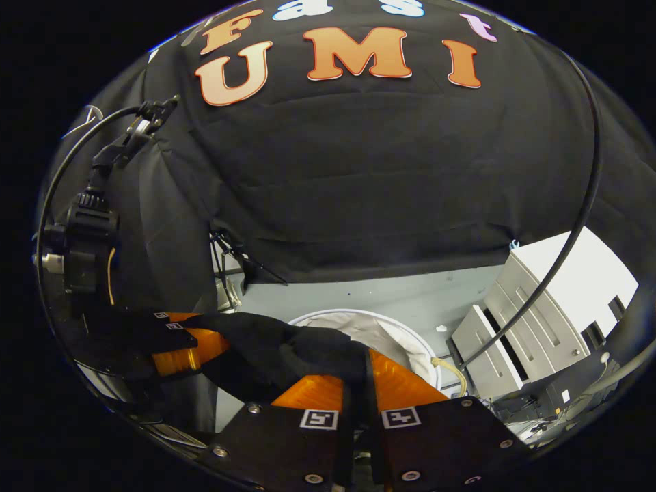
> depth from camera for the spot at pixel (364, 210)
(in mm) Don't use digits.
Eight hundred eighty-seven millimetres.
> Is it more than 400 millimetres from the camera to the spot at pixel (493, 257)? True or false?
True.
> What's the distance from my viewpoint to the spot at pixel (328, 293) (mm)? Don't use digits.
One thousand fifty-seven millimetres.
> How far back from the lens is the spot at pixel (386, 240) (mm)? Don't use digits.
Nine hundred eighty-five millimetres.
> the spot at pixel (467, 282) vs the spot at pixel (337, 368), which is further away
The spot at pixel (467, 282).
> In this picture, how far from the camera is the spot at pixel (411, 396) (mm)? Don't use digits.
Seventy-two millimetres.
